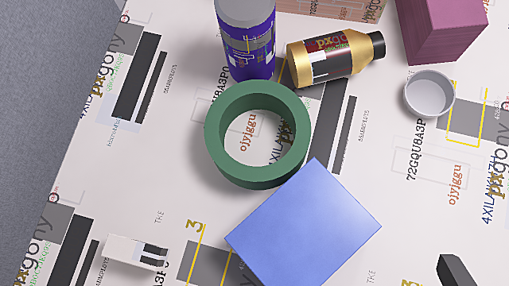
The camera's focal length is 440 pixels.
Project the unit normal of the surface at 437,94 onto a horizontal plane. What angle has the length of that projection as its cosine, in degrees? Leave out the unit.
90
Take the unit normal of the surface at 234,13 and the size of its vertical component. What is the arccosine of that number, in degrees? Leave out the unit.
0
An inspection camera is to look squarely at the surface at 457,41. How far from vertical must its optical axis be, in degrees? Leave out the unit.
90
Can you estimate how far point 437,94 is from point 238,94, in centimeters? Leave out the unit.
21.7
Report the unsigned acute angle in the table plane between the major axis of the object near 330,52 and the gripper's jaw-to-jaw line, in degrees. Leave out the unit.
13
